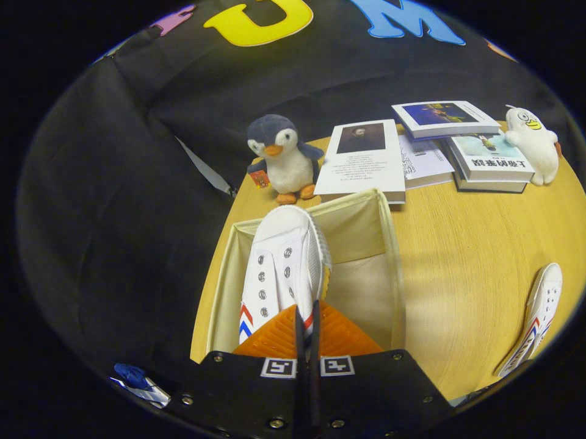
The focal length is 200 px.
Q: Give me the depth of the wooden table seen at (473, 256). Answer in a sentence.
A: The estimated depth of the wooden table seen at (473, 256) from the camera is 0.217 metres.
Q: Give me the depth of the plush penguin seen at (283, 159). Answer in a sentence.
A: The estimated depth of the plush penguin seen at (283, 159) from the camera is 0.396 metres.
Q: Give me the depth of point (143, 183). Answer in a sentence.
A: The estimated depth of point (143, 183) from the camera is 0.640 metres.
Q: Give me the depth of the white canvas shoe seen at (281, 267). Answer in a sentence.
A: The estimated depth of the white canvas shoe seen at (281, 267) from the camera is 0.151 metres.
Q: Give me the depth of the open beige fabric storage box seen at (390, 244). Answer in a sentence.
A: The estimated depth of the open beige fabric storage box seen at (390, 244) from the camera is 0.162 metres.
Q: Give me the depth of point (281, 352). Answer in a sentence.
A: The estimated depth of point (281, 352) from the camera is 0.076 metres.
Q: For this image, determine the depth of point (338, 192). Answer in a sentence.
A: Seen from the camera, point (338, 192) lies at a depth of 0.339 metres.
